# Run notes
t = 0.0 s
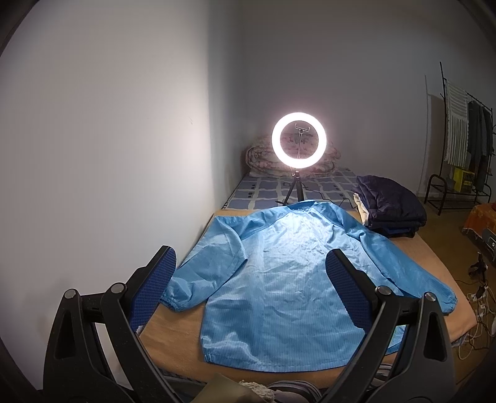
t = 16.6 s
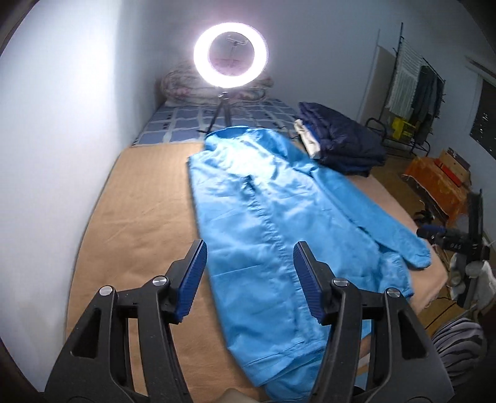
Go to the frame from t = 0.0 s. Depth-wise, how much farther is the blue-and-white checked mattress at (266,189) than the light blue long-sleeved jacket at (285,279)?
Along the optical axis, the blue-and-white checked mattress at (266,189) lies beyond the light blue long-sleeved jacket at (285,279) by 69.8 cm.
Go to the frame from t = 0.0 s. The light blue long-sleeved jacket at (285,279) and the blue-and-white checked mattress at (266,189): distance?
The distance of the light blue long-sleeved jacket at (285,279) from the blue-and-white checked mattress at (266,189) is about 74.9 cm.
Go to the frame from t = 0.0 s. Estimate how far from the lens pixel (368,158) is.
The distance from the camera to pixel (368,158) is 169.5 cm.
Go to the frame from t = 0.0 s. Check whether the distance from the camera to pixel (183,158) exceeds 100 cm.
No
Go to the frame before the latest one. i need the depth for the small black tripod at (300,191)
Relative to the camera, the small black tripod at (300,191) sits at a depth of 90.8 cm.
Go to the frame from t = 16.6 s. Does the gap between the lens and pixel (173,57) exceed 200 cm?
No
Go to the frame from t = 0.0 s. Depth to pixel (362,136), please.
The camera depth at pixel (362,136) is 162.7 cm.
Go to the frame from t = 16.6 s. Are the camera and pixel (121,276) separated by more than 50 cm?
No
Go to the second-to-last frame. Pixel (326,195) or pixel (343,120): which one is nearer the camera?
Of the two, pixel (326,195) and pixel (343,120), the one nearest the camera is pixel (326,195).
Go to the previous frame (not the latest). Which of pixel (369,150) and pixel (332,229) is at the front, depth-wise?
Between pixel (332,229) and pixel (369,150), the nearer to the camera turns out to be pixel (332,229).
